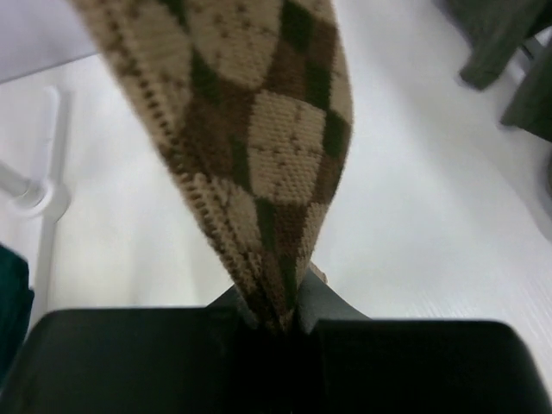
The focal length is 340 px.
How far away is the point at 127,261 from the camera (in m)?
0.370

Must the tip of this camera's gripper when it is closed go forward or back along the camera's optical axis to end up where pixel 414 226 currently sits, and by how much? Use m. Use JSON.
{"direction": "forward", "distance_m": 0.196}

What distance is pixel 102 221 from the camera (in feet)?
1.305

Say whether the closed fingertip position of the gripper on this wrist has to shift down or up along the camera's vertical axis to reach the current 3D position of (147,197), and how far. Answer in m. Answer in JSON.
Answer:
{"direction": "up", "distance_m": 0.032}

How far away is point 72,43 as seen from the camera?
537 mm

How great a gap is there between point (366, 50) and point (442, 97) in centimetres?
12.7

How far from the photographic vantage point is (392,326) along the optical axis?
3.3 cm

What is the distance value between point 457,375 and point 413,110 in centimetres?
42.6

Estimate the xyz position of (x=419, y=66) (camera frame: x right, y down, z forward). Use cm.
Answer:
(18.2, -18.4, 43.7)

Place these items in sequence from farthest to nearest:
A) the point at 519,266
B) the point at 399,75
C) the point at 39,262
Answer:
the point at 399,75, the point at 39,262, the point at 519,266

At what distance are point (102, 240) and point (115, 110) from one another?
0.200 meters

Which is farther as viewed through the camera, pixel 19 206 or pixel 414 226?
pixel 19 206

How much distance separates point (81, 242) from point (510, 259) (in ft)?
1.496

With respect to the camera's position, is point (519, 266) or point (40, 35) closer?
point (519, 266)

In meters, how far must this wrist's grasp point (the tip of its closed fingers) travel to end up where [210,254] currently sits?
0.228

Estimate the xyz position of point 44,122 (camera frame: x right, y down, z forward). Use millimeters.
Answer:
(-326, -117, 460)

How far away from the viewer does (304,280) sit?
9.8 cm

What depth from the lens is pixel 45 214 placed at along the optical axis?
1.278 feet

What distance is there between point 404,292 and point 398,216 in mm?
79

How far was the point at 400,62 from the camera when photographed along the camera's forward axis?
1.460 ft

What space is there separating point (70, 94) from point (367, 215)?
1.547 feet

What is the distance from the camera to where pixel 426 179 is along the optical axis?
36.5 centimetres

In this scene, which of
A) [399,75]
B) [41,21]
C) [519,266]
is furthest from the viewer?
[41,21]

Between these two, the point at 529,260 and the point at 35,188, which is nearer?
the point at 529,260

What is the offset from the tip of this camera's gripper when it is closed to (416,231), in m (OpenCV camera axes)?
(0.137, 0.005, 0.193)

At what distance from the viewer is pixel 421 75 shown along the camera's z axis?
430 millimetres

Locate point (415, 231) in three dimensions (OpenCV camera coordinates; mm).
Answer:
(137, 25, 342)
